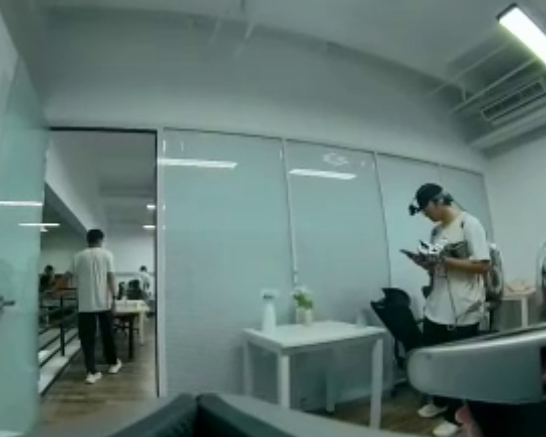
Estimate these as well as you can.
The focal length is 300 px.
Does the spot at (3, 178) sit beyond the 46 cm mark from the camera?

Yep

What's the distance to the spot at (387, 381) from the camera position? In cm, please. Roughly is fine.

Around 268 cm

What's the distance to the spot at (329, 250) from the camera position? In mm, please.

Around 2675 mm

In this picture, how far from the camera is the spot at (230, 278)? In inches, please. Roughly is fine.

Around 88 in

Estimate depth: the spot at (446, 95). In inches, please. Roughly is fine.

Around 165 in

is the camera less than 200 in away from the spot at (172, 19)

Yep

